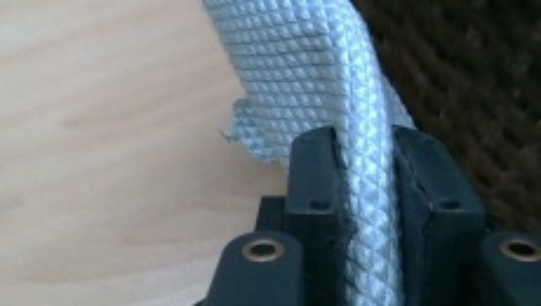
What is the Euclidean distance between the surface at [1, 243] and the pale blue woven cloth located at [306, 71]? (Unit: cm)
12.6 centimeters
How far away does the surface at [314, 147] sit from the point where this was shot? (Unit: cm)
9.5 centimeters
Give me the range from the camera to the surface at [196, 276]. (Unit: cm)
16.6 centimeters
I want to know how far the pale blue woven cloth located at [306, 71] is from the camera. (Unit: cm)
10.9 centimeters
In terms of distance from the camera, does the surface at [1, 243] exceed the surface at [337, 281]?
yes
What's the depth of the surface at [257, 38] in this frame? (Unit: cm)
11.8 centimeters
